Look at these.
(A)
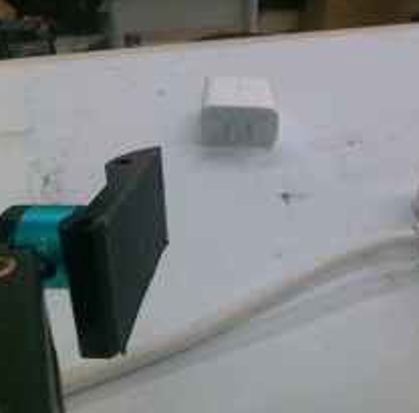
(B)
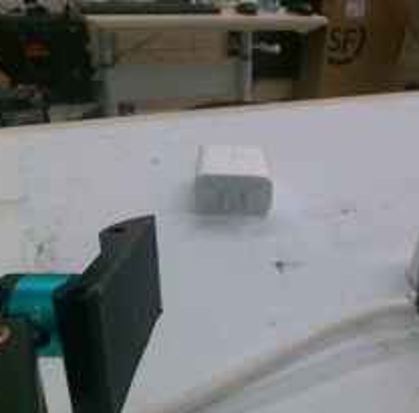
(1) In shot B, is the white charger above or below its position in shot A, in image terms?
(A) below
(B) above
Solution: A
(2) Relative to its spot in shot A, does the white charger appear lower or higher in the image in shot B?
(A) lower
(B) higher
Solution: A
